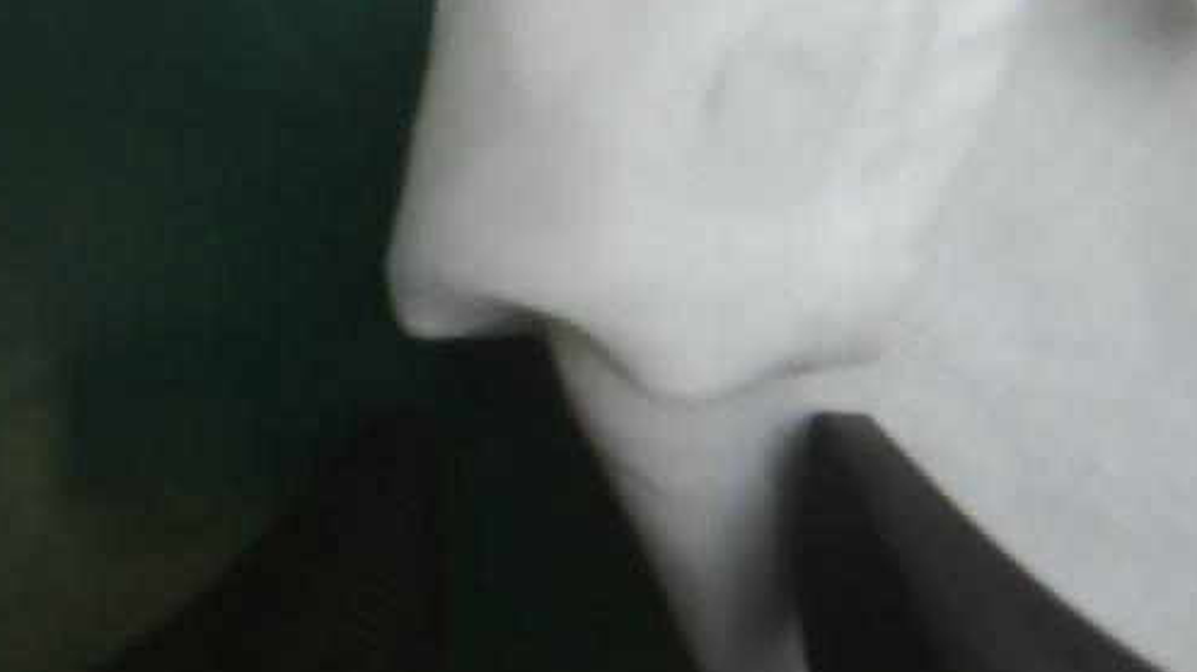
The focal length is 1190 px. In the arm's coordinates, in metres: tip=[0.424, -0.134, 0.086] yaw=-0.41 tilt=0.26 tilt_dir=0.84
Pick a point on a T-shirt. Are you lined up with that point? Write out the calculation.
T-shirt: at (823, 100)
Going straight down, the gripper lands at: (634, 498)
Offset right in the picture ~ 0.016 m
Offset up in the picture ~ 0.040 m
Picture right, in the arm's axes = (cos(yaw), sin(yaw)) = (cos(-0.41), sin(-0.41)) = (0.917, -0.399)
Picture up, in the arm's axes = (-sin(yaw), cos(yaw)) = (0.399, 0.917)
Move = offset right * picture right + offset up * picture up = 0.016 * (0.917, -0.399) + 0.040 * (0.399, 0.917) = (0.031, 0.030) m
Target = tip + move = (0.424, -0.134) + (0.031, 0.030) = (0.455, -0.104) m
Length of the move = sqrt(0.031**2 + 0.030**2) = 0.043 m
Lined up (within 0.02 m)? 0.043 >= 0.02, so no
